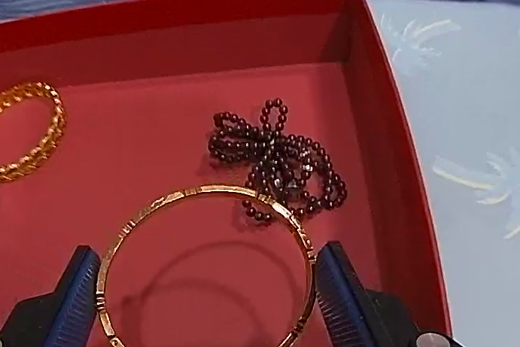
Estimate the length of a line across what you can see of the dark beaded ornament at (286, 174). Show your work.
Actual span ≈ 5.3 cm
Opposite edges: (233, 113), (319, 211)
Apparent span = √((319 − 233)² + (211 − 113)²) = 130 px
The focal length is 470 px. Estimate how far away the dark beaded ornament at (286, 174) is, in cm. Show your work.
Distance = focal length × actual span / apparent span = 470 × 5.3 / 130 = 19.2 cm
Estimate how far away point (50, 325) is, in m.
0.084
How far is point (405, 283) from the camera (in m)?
0.129
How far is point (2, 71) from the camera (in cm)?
23.3
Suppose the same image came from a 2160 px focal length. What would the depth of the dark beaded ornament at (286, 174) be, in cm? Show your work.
Distance = focal length × actual span / apparent span = 2160 × 5.3 / 130 = 88.1 cm
